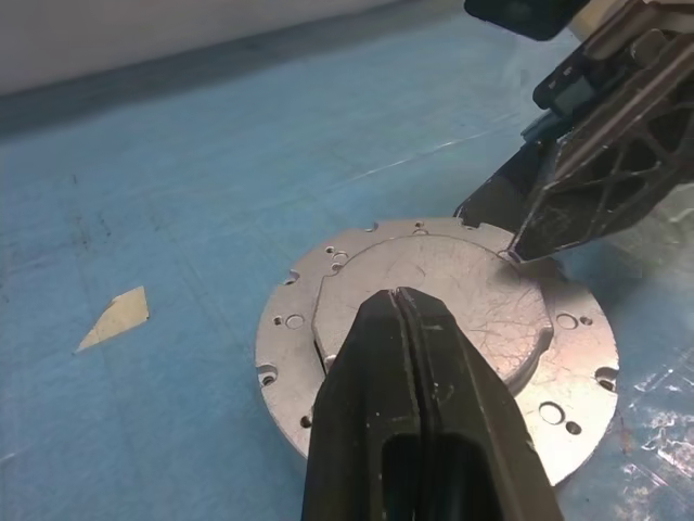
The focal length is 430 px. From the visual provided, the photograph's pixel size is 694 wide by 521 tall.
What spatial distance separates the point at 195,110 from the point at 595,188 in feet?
1.093

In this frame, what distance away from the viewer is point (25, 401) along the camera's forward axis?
15.3cm

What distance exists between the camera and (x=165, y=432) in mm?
138

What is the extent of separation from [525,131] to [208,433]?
0.550 feet

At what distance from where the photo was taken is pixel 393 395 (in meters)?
0.063

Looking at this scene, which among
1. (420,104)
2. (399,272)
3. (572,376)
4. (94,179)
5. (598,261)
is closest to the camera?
(572,376)

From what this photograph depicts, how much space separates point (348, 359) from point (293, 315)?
52 millimetres

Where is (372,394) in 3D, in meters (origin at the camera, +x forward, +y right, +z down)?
(0.063, 0.004, 0.019)

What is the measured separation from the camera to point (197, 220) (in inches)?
9.05

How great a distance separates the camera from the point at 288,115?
12.94 inches

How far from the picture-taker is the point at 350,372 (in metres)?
0.070

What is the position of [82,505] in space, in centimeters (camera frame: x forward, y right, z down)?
(12.3, -7.6, 7.0)

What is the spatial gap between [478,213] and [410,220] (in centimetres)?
3.7

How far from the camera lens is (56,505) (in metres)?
0.124

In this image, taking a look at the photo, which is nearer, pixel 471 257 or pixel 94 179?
pixel 471 257

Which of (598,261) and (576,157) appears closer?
(576,157)

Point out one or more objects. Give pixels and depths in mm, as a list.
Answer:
- plain grey round metal lid (461,280): 119 mm

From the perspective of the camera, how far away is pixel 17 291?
201 mm
